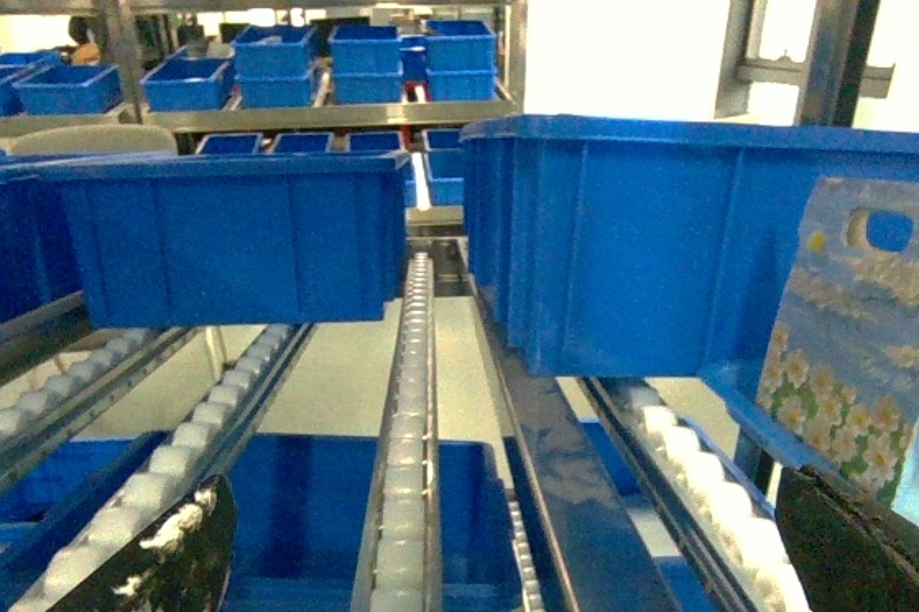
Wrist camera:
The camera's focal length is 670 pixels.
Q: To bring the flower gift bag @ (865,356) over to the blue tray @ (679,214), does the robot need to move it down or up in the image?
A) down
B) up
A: B) up
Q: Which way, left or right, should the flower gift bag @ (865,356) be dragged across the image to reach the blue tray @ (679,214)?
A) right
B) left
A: B) left
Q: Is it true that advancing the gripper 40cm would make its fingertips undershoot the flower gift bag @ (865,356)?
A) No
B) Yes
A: A) No
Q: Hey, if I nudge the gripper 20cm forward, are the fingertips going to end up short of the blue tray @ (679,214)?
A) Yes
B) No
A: A) Yes
